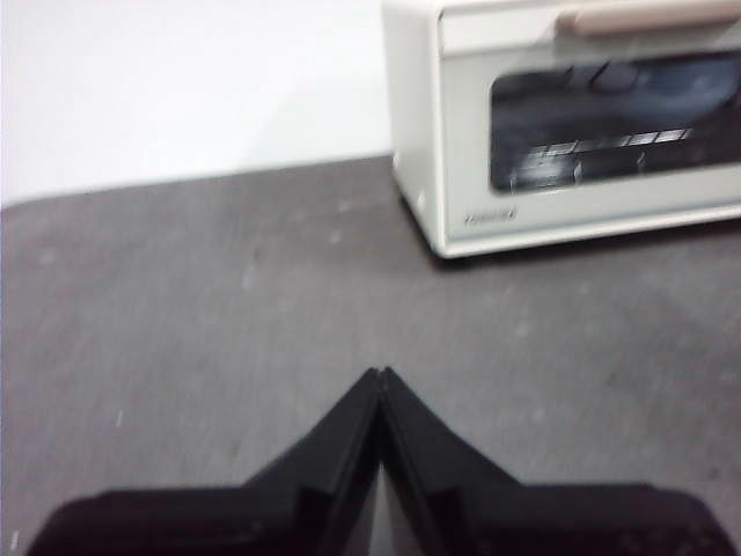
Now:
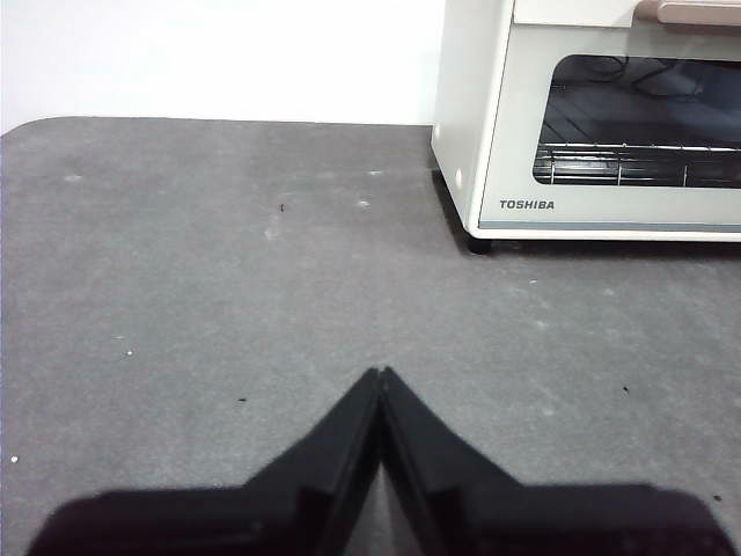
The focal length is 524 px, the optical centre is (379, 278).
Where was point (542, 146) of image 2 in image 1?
[496, 160]
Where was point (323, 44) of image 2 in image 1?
[277, 93]
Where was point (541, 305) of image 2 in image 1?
[519, 311]
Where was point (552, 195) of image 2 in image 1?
[514, 204]
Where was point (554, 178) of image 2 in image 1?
[513, 189]
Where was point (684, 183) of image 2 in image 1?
[642, 172]
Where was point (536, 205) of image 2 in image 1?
[499, 217]
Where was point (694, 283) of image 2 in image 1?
[664, 268]
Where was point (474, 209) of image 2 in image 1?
[440, 229]
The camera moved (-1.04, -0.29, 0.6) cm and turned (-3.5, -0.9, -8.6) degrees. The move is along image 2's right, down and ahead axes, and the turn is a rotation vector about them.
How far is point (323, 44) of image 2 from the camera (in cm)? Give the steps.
In image 1: (277, 93)
Lens distortion: small
With the camera's turn undone = (277, 93) rotated by (3.5, 0.9, 8.6) degrees = (315, 44)
Shift in x = 315 - 323 = -8 px, too small to triangulate
Estimated depth ~ 65.2 cm
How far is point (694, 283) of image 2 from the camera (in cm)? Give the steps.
In image 1: (664, 268)
Lens distortion: small
With the camera's turn undone = (664, 268) rotated by (3.5, 0.9, 8.6) degrees = (676, 280)
Shift in x = 676 - 694 = -18 px
Pixels from centre = 676 - 379 = 297 px
Depth = (focal length * move right - pixels from centre * move ahead) / shift = (524 * (-1.04) - 297 * 0.6) / (-18) = (-544.96 - 178.2) / (-18) = -723.16 / (-18) = 40.2 cm
